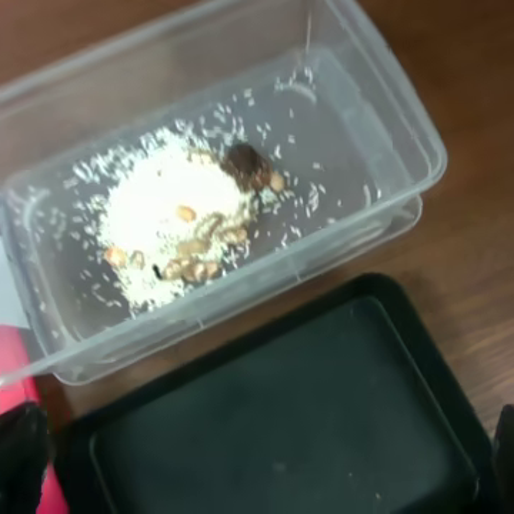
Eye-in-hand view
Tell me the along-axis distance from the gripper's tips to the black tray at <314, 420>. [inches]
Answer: about 8 inches
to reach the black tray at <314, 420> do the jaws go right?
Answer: yes
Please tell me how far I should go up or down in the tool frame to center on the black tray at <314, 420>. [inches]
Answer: down 7 inches
